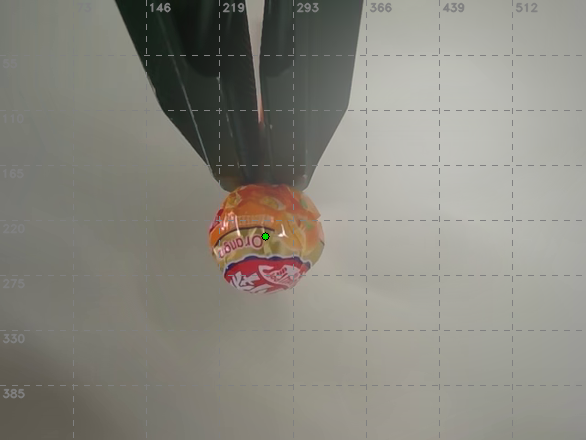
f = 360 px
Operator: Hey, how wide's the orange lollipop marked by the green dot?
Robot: Approx. 0.027 meters.
